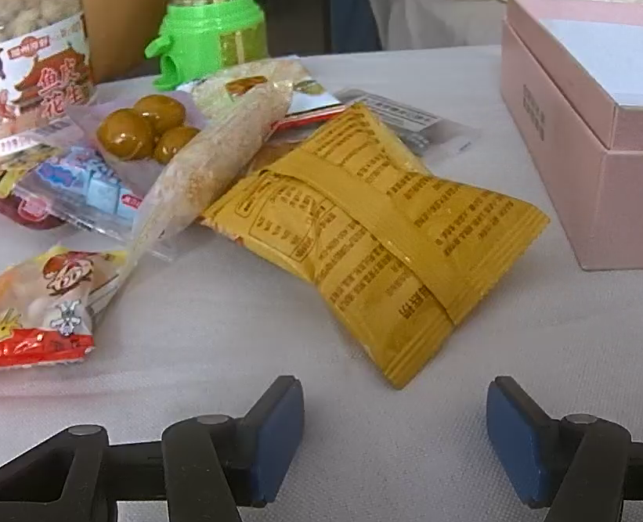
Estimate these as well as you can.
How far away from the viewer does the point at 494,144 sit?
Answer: It's roughly 0.296 m from the lens.
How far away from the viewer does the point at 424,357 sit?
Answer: It's roughly 0.176 m from the lens.
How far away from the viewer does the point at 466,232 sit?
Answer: It's roughly 0.190 m from the lens.
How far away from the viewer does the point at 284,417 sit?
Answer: It's roughly 0.125 m from the lens.
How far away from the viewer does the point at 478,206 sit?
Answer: It's roughly 0.196 m from the lens.
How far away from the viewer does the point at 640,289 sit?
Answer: It's roughly 0.194 m from the lens.
